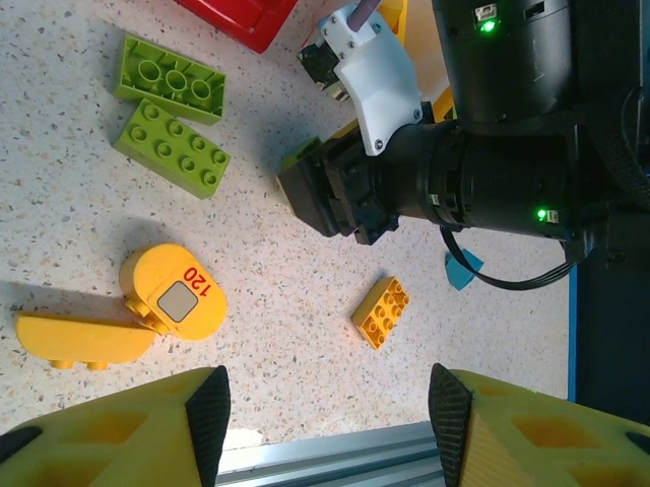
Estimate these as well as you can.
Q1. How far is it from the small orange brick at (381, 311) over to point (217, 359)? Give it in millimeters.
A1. Approx. 151 millimeters.

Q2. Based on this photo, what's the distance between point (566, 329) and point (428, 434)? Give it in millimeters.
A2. Approx. 414 millimeters.

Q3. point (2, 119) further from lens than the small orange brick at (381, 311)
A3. No.

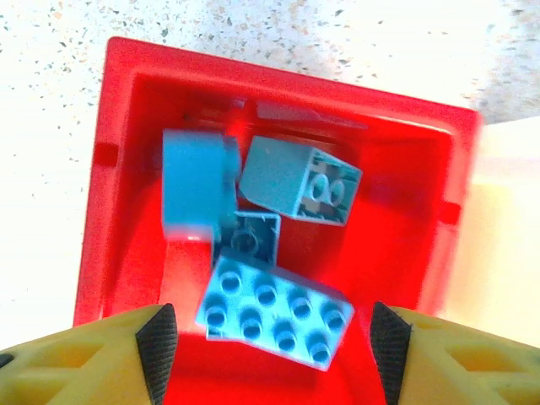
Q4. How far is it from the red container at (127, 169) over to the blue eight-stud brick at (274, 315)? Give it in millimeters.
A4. Approx. 82 millimeters.

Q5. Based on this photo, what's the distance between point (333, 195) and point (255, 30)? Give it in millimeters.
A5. Approx. 96 millimeters.

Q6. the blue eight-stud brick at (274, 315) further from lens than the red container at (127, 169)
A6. Yes.

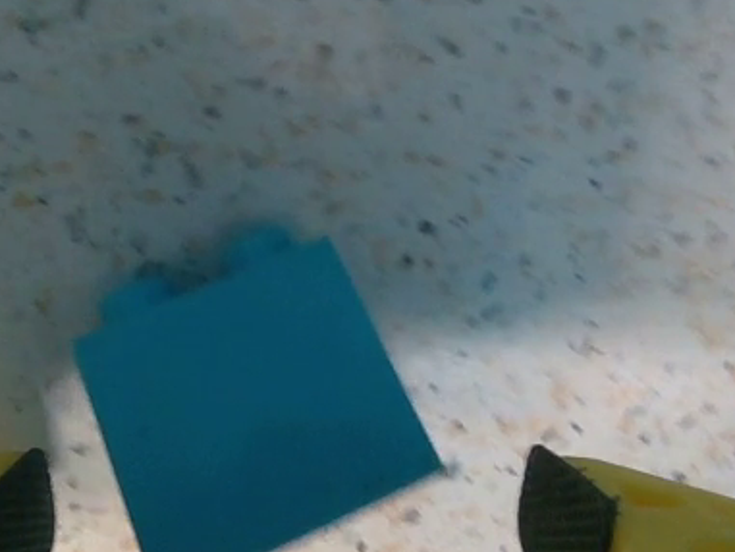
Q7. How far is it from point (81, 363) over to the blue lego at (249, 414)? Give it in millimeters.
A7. Approx. 20 millimeters.

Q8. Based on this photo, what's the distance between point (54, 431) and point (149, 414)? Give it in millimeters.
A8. Approx. 24 millimeters.

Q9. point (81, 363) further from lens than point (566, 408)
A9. No.

